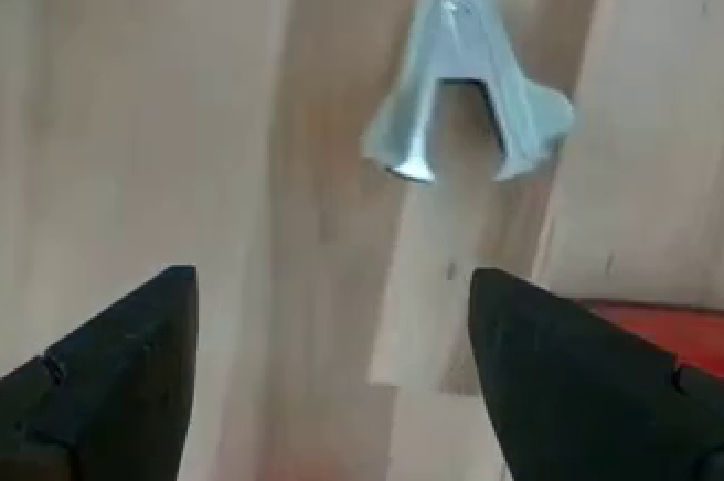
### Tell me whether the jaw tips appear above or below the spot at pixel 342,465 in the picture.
In the picture, the jaw tips are above the spot at pixel 342,465.

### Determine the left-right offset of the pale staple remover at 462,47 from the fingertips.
It's 1.6 inches right.

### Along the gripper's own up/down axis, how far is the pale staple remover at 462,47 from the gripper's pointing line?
A correction of 1.0 inches up.

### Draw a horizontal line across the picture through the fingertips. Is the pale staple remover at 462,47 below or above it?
In the picture, the pale staple remover at 462,47 is above the fingertips.

